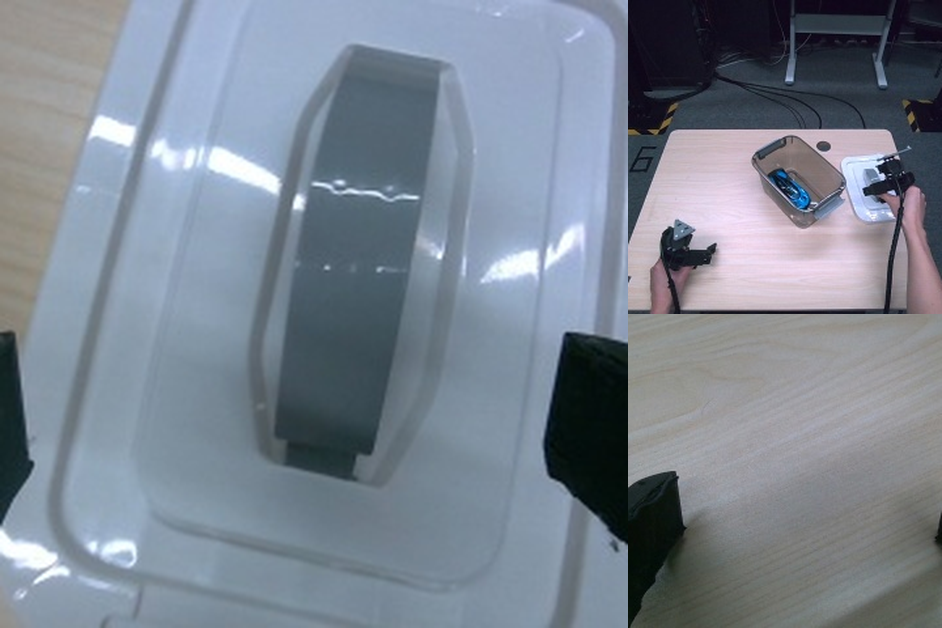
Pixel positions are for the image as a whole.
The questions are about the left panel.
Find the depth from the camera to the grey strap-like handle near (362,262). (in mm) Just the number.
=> 123
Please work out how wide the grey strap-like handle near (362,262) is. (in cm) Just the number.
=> 2.5
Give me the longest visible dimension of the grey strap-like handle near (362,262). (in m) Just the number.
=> 0.106
